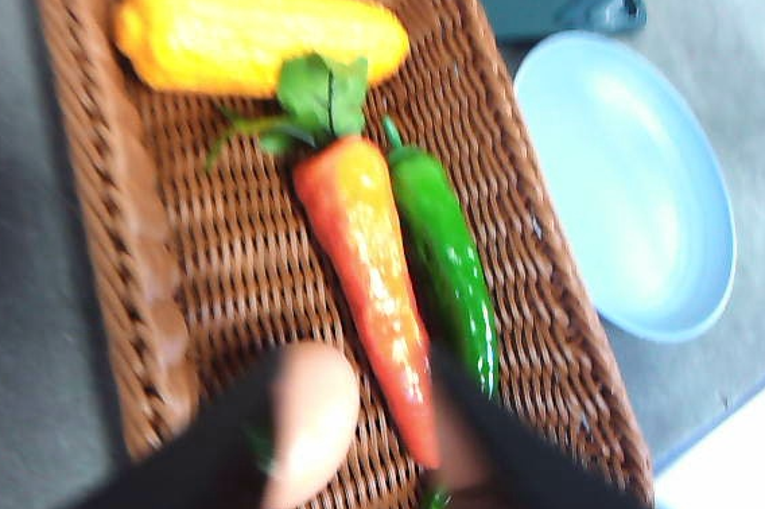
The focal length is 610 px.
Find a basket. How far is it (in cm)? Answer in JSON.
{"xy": [213, 272], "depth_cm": 24.7}
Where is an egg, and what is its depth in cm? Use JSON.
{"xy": [333, 405], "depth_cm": 21.1}
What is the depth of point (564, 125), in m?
0.406
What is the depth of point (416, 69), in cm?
31.5
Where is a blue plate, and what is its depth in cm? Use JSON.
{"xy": [629, 163], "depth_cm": 42.8}
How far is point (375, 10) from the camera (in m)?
0.281
